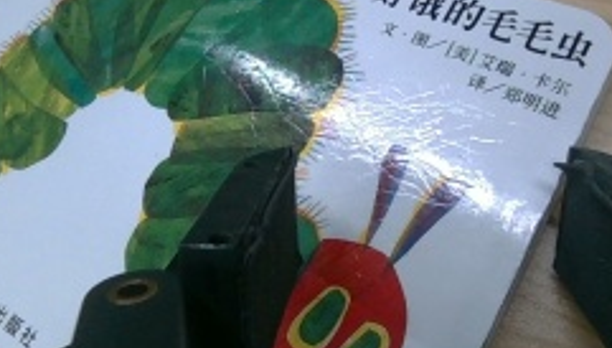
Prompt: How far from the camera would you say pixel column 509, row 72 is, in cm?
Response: roughly 11.0 cm

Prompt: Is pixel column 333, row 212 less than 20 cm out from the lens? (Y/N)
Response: Y

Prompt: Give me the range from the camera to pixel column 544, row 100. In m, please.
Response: roughly 0.105 m

